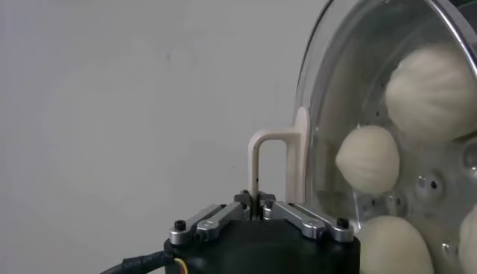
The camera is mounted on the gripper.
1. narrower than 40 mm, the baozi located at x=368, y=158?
No
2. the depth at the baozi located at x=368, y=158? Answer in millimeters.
256
